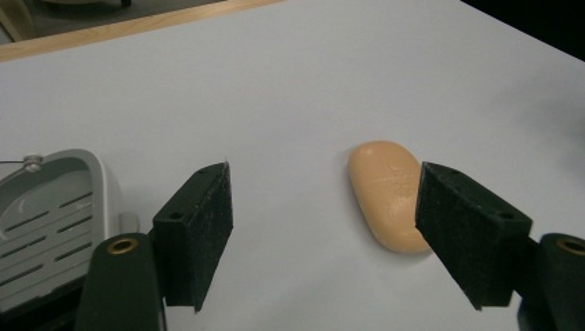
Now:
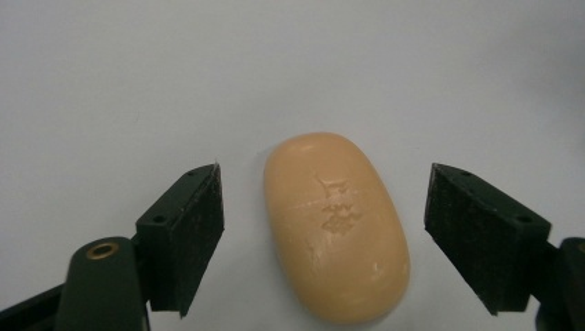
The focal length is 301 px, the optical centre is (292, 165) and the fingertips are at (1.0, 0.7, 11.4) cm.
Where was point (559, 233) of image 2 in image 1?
[540, 229]
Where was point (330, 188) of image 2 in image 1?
[396, 172]
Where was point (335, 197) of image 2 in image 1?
[400, 177]
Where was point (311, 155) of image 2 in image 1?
[381, 153]
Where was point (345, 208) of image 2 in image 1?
[406, 184]
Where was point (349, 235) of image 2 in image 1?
[410, 198]
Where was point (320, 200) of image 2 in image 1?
[391, 178]
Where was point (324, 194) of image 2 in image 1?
[393, 175]
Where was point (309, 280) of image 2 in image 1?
[386, 222]
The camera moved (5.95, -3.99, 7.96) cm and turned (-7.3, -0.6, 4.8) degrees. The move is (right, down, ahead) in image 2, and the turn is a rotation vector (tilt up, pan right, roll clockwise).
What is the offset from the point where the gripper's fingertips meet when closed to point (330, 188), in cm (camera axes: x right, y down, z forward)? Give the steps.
Match in image 1: (396, 172)
Lens distortion: small
Corrected for the turn = (396, 172) rotated by (7.3, 0.6, -4.8) degrees = (399, 125)
Disparity in x = 399 - 330 = 69 px
Pixels from centre = 399 - 292 = 107 px
Depth = (focal length × move right - pixels from centre × move ahead) / disparity = (301 × 5.95 - 107 × 7.96) / 69 = (1790.95 - 851.72) / 69 = 939.23 / 69 = 13.6 cm
Right of the camera = (x - centre x) × depth / focal length = (330 - 292) × 13.6 / 301 = 1.7 cm
Down from the camera = (y - centre y) × depth / focal length = (188 - 165) × 13.6 / 301 = 1.0 cm
Offset = (right, down, depth) - fingertips = (1.7, 1.0, 13.6) - (1.0, 0.7, 11.4) = (0.7, 0.3, 2.2) cm
Would the fingertips close on that exact spot? no
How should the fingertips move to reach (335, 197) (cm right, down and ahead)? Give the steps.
Match in image 1: (400, 177)
Lens distortion: small
Corrected for the turn = (400, 177) rotated by (7.3, 0.6, -4.8) degrees = (403, 129)
Disparity in x = 403 - 335 = 68 px
Pixels from centre = 403 - 292 = 111 px
Depth = (focal length × move right - pixels from centre × move ahead) / disparity = (301 × 5.95 - 111 × 7.96) / 68 = (1790.95 - 883.56) / 68 = 907.39 / 68 = 13.3 cm
Right of the camera = (x - centre x) × depth / focal length = (335 - 292) × 13.3 / 301 = 1.9 cm
Down from the camera = (y - centre y) × depth / focal length = (197 - 165) × 13.3 / 301 = 1.4 cm
Offset = (right, down, depth) - fingertips = (1.9, 1.4, 13.3) - (1.0, 0.7, 11.4) = (0.9, 0.7, 1.9) cm
Would the fingertips close on that exact spot? no
